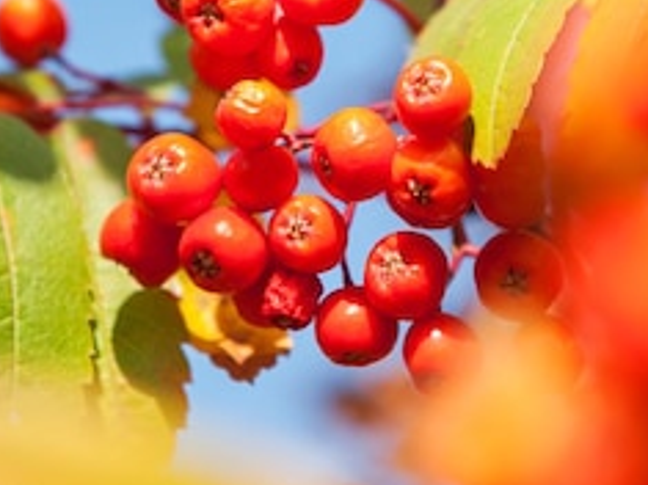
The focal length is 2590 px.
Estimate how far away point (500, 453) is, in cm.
20.1
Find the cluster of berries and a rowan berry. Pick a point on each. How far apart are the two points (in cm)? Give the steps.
Cluster of berries: pixel (340, 152), depth ≈ 29.3 cm
Rowan berry: pixel (514, 180), depth ≈ 28.7 cm
Difference in the image plane ≈ 1.9 cm
Depth difference = 29.3 - 28.7 = 0.6 cm
Straight-line distance = √(difference in the image plane² + depth difference²) = √(1.9² + 0.6²) = 2.0 cm
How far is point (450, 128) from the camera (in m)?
0.285
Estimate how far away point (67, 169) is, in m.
0.324
